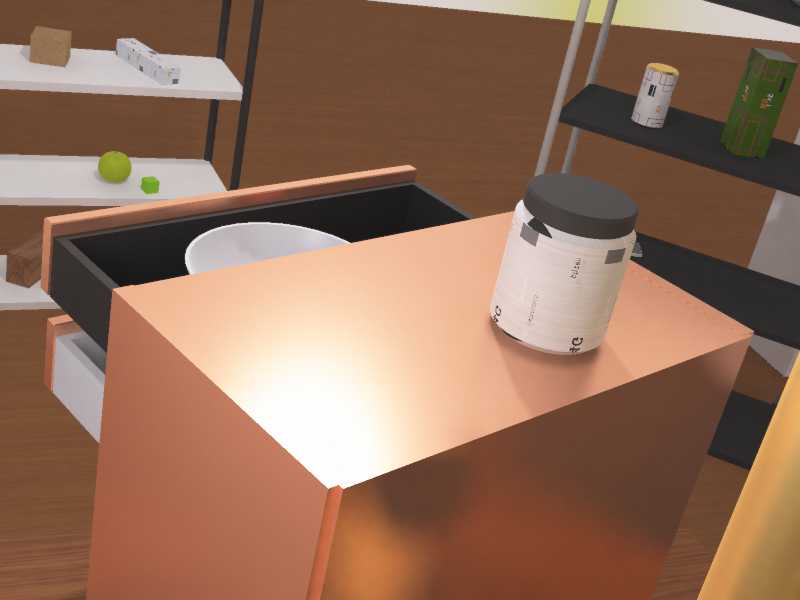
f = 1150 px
The image puts the jar at (564, 263) at a depth of 76.1 centimeters.
The distance from the camera to the spot at pixel (484, 242) is 94.2 centimeters.
Measured from the camera, the spot at pixel (378, 511) is 65.5 centimeters away.
